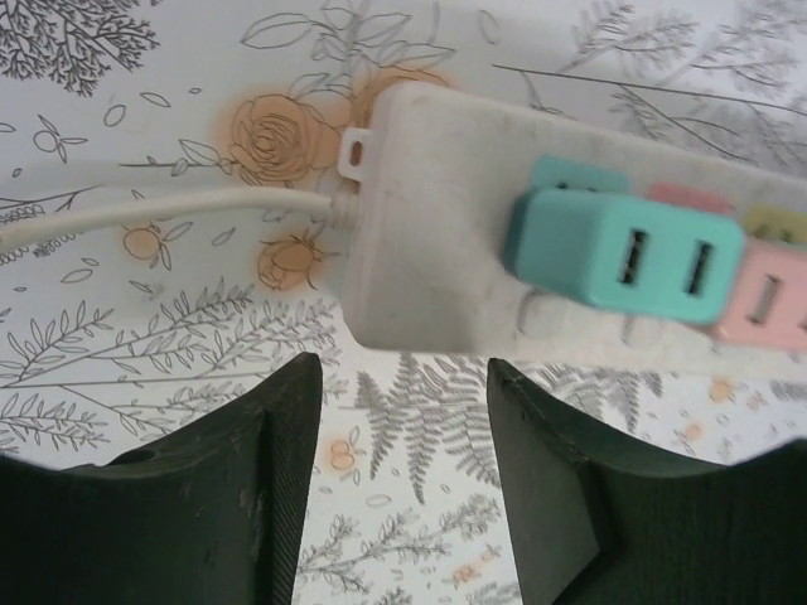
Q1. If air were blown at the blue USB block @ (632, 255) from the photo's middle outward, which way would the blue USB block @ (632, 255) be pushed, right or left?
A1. right

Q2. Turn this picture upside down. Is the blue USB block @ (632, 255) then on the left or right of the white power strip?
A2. left

